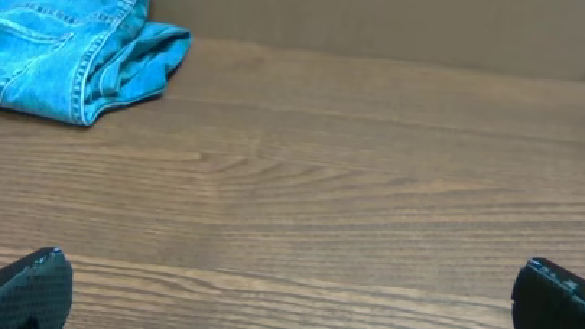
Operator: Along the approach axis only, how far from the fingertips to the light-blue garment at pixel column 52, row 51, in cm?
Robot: roughly 35.0 centimetres
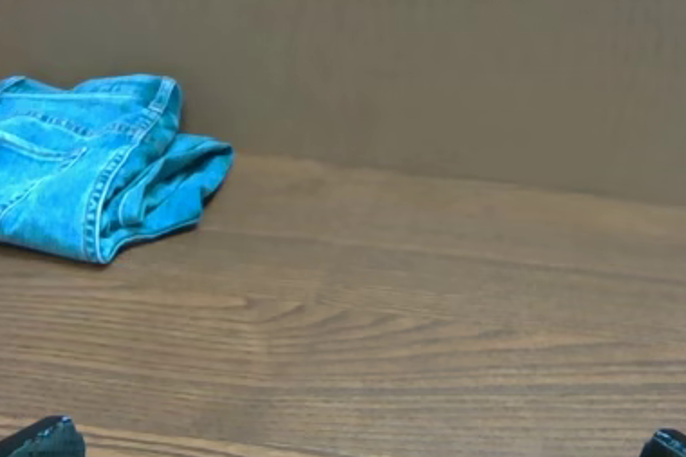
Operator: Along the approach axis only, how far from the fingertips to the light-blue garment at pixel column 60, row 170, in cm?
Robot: roughly 34.9 centimetres
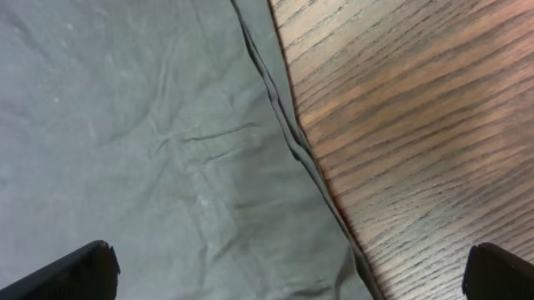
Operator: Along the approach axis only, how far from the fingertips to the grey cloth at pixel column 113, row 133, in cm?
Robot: roughly 12.1 centimetres
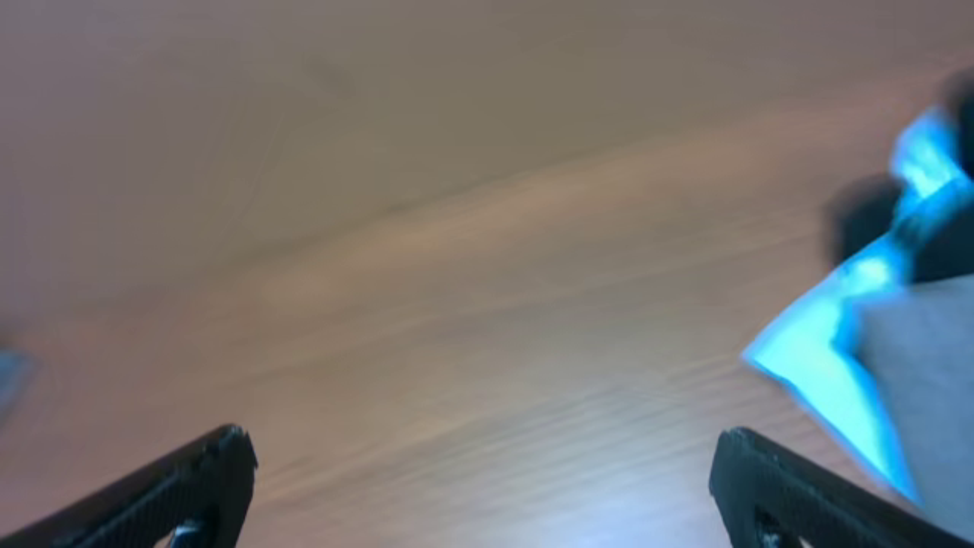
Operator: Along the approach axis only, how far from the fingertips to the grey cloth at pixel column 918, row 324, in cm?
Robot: roughly 20.1 centimetres
